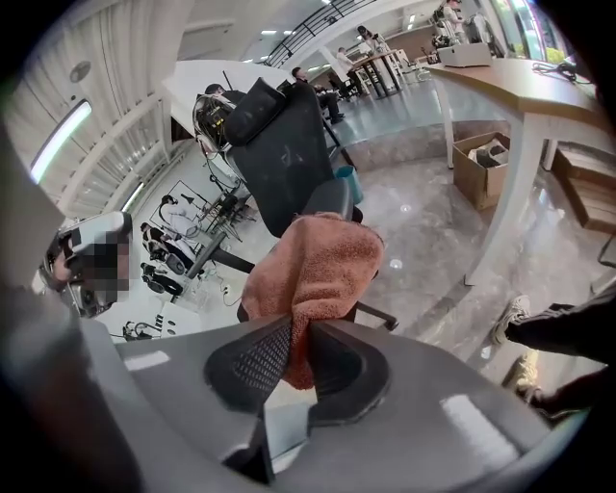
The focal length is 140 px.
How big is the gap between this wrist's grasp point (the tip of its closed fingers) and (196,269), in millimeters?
588

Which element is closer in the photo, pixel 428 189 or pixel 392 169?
pixel 428 189

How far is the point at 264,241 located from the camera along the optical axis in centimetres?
209.9

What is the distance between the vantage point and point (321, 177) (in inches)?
20.99

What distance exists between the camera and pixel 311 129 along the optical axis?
0.443 m

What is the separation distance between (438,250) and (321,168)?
2.313 ft

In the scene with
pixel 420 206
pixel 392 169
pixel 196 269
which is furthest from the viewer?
pixel 392 169

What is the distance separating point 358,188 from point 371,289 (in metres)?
0.794

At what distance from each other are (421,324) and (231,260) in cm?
87.1

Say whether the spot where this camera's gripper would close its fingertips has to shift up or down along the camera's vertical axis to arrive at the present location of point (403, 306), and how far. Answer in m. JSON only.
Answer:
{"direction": "down", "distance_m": 0.229}

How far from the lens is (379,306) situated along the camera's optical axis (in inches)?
25.44

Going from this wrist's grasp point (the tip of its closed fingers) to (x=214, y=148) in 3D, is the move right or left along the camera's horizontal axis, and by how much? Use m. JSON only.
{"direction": "left", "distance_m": 0.655}

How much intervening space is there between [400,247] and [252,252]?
194.2cm

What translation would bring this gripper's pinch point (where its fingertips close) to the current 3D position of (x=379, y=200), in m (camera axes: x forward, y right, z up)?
(0.909, 0.573, 0.404)

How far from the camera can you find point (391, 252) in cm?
76.1

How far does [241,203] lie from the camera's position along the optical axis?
3.525 metres

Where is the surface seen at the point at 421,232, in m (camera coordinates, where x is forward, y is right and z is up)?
(0.706, 0.662, 0.081)

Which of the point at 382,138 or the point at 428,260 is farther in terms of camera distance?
the point at 382,138

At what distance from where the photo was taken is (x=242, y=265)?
1.999ft

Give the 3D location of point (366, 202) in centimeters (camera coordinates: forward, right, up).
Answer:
(108.1, 48.1, 34.9)

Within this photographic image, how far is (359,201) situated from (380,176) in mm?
344

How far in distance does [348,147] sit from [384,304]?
1415 millimetres

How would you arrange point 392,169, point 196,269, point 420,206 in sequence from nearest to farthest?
point 196,269
point 420,206
point 392,169

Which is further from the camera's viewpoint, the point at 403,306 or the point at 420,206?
the point at 420,206

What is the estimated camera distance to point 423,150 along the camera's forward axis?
914mm

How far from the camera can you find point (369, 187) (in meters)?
1.154

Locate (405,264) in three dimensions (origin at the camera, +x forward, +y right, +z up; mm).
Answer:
(676, 527, -93)
